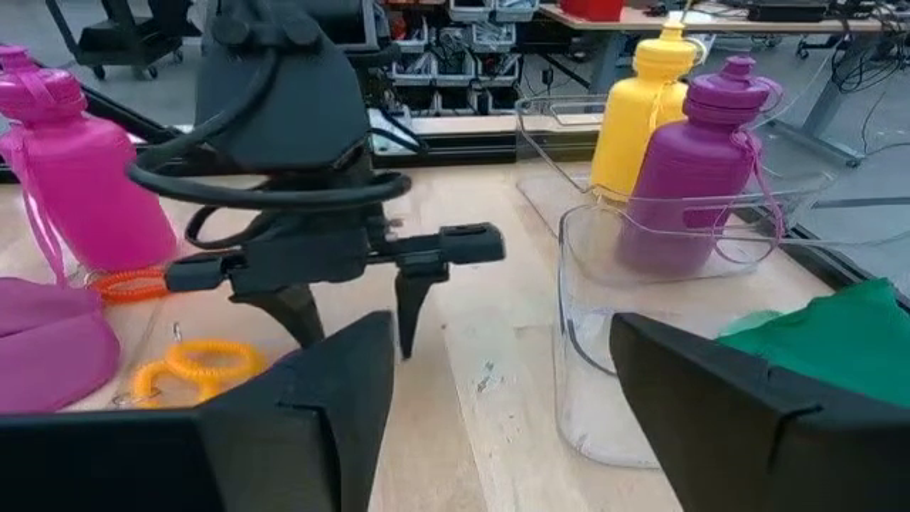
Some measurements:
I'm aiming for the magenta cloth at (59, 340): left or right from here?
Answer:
Left
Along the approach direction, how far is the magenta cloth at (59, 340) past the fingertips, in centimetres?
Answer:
17.8cm
